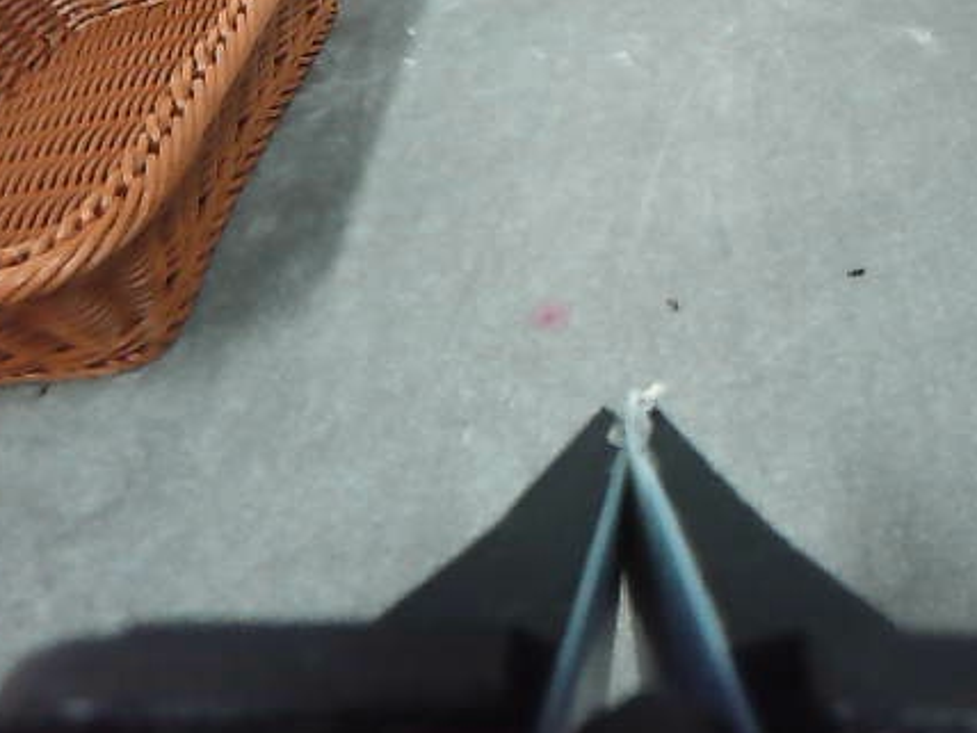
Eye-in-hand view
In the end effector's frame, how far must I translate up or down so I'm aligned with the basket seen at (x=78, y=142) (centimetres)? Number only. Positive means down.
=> 4.4
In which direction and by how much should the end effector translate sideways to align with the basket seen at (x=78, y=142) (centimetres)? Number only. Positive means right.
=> -22.2
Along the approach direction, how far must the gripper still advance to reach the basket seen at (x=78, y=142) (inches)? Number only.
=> 11.0
